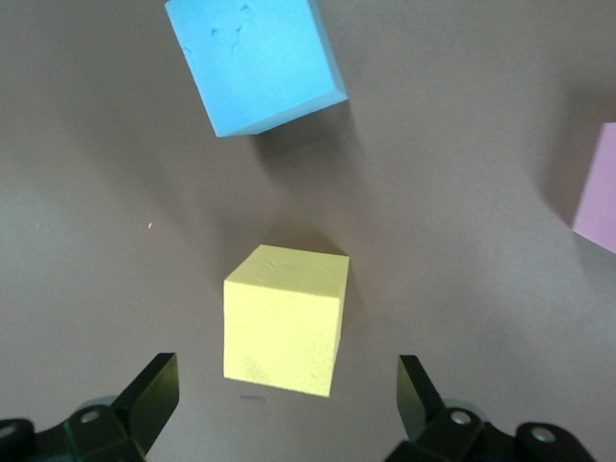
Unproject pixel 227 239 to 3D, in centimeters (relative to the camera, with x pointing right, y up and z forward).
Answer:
(-5.6, -0.3, 25.3)

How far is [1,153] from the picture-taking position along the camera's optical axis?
0.870 ft

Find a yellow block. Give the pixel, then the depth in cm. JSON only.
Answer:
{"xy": [284, 318], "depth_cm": 18.7}

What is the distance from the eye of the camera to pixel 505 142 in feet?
0.674

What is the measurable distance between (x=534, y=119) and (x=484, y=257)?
82mm

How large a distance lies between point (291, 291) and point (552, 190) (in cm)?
15.7

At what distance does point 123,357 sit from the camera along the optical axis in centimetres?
29.9

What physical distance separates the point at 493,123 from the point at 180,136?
0.187m

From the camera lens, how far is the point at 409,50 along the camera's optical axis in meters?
0.201

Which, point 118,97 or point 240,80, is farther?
point 118,97

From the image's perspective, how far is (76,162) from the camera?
0.842ft

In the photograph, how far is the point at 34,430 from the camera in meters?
0.102

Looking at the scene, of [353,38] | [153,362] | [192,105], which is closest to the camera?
[153,362]

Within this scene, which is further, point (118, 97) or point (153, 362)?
point (118, 97)

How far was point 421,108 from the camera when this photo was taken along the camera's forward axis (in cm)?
20.8

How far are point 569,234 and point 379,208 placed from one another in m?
0.109

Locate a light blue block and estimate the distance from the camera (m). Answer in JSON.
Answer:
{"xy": [255, 62], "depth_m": 0.160}

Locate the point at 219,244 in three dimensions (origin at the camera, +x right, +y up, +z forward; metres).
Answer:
(-0.062, -0.007, 0.255)

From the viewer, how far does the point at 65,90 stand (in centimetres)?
24.3
